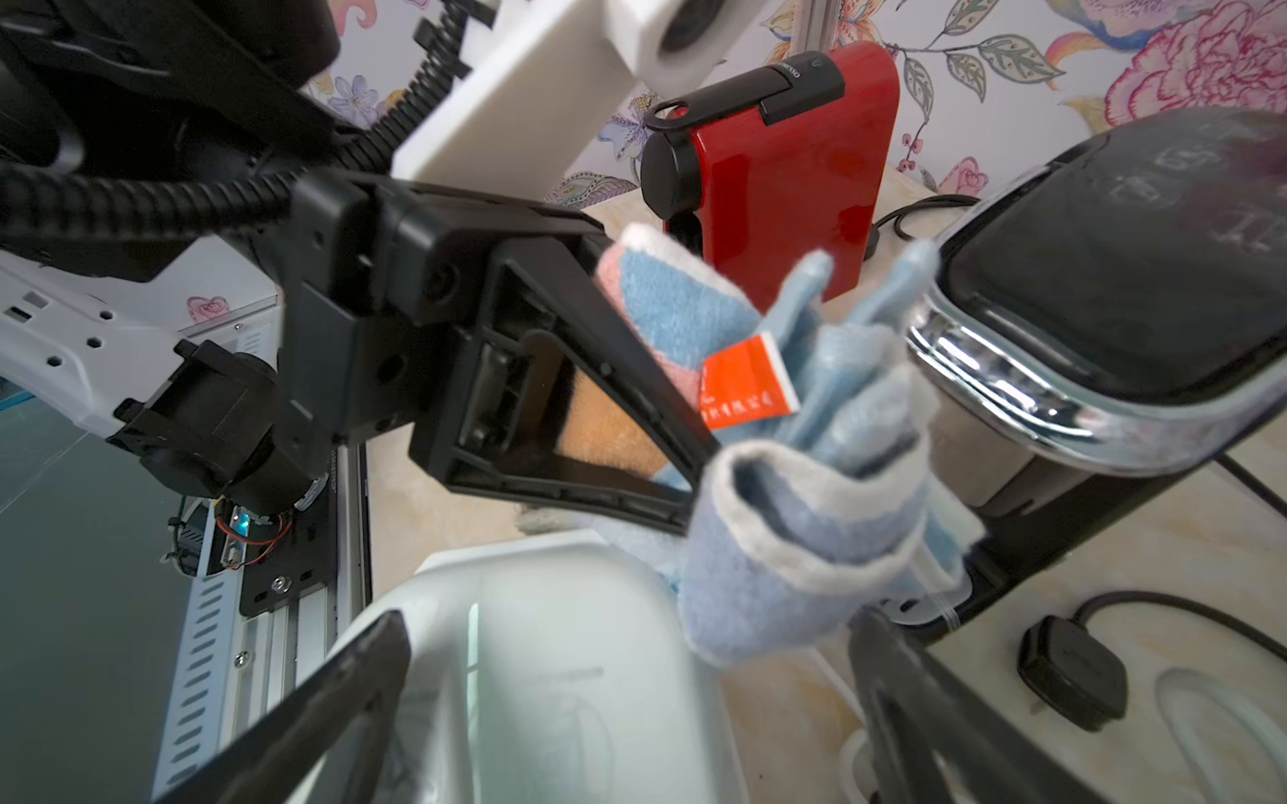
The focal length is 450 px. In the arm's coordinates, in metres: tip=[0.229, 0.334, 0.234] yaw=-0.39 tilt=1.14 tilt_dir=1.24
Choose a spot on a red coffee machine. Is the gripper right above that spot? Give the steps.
Red coffee machine: at (766, 152)
Spot straight below the gripper: (631, 641)
Gap right in the picture ≈ 0.089 m
Gap up in the picture ≈ 0.312 m
Picture right, in the arm's axes = (cos(yaw), sin(yaw)) = (cos(-0.39), sin(-0.39)) = (0.925, -0.380)
Picture up, in the arm's axes = (-sin(yaw), cos(yaw)) = (0.380, 0.925)
Move = gap right × picture right + gap up × picture up = 0.089 × (0.925, -0.380) + 0.312 × (0.380, 0.925) = (0.201, 0.255) m
New position = tip + move = (0.229, 0.334) + (0.201, 0.255) = (0.430, 0.589) m
Length of the move = √(0.201² + 0.255²) = 0.325 m
Lined up (within 0.02 m)? 0.325 ≥ 0.02, so no
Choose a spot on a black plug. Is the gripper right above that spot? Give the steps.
Black plug: at (1070, 668)
Spot straight below the gripper: (631, 641)
Gap right in the picture ≈ 0.209 m
Gap up in the picture ≈ 0.021 m (as if seen from straight overhead; perspective puts the point's pixel below the landing spot)
Picture right, in the arm's axes = (cos(yaw), sin(yaw)) = (cos(-0.39), sin(-0.39)) = (0.925, -0.380)
Picture up, in the arm's axes = (-sin(yaw), cos(yaw)) = (0.380, 0.925)
Move = gap right × picture right + gap up × picture up = 0.209 × (0.925, -0.380) + 0.021 × (0.380, 0.925) = (0.201, -0.060) m
New position = tip + move = (0.229, 0.334) + (0.201, -0.060) = (0.430, 0.274) m
Length of the move = √(0.201² + (-0.060)²) = 0.210 m
Lined up (within 0.02 m)? 0.210 ≥ 0.02, so no
